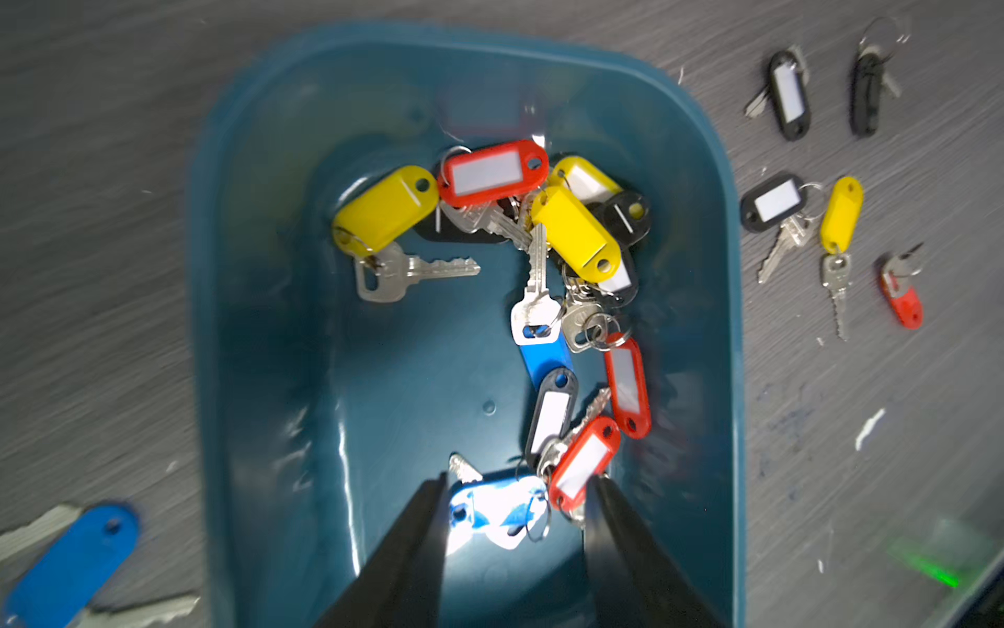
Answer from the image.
Report the vector from the camera to the yellow-tagged key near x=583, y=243 as three numbers in m, with axes x forward, y left, z up.
Answer: 0.158, -0.034, 0.025
Relative to the camera, where is the red tag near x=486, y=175? Axes are x forward, y left, z up; units are m.
Answer: 0.147, 0.010, 0.050
